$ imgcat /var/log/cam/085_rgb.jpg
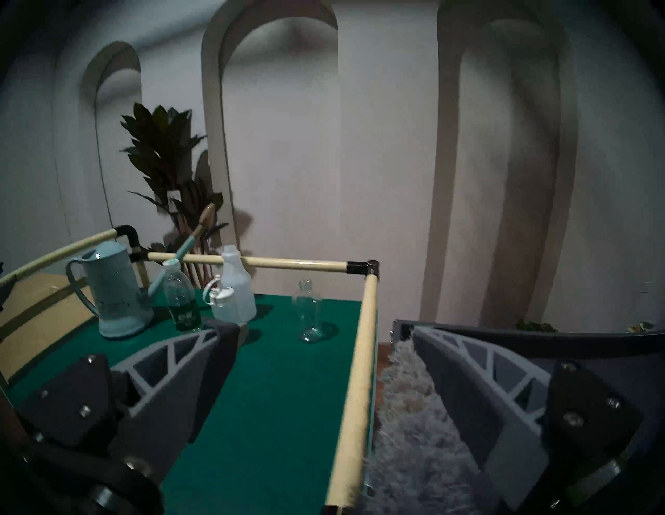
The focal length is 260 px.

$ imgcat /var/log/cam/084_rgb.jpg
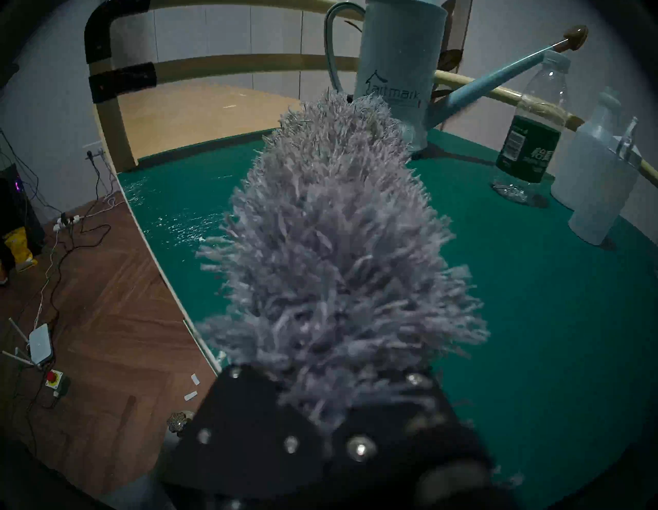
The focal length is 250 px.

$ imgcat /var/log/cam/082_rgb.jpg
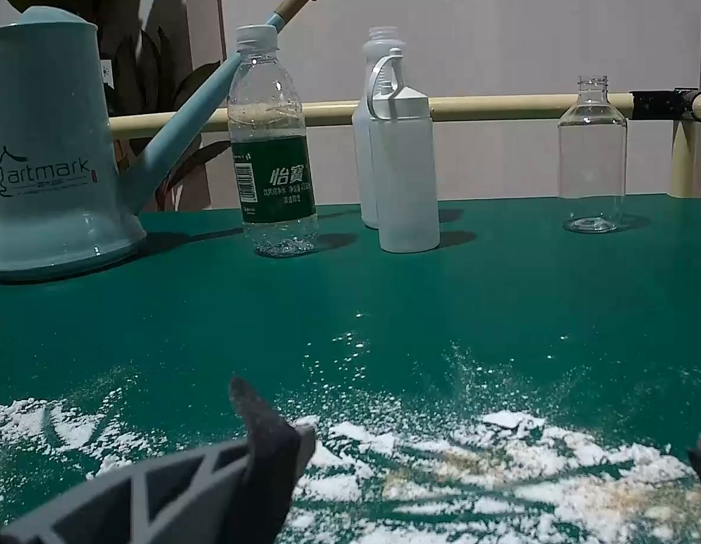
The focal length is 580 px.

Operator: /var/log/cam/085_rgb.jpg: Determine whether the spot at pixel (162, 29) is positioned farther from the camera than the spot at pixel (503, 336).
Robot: yes
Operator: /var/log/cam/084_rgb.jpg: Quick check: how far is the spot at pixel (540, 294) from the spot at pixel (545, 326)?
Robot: around 0.03 meters
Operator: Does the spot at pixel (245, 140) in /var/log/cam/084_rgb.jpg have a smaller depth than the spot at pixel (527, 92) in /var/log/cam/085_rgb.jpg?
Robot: yes
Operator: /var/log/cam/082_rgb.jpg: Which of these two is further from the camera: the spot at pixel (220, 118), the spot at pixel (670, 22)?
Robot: the spot at pixel (670, 22)
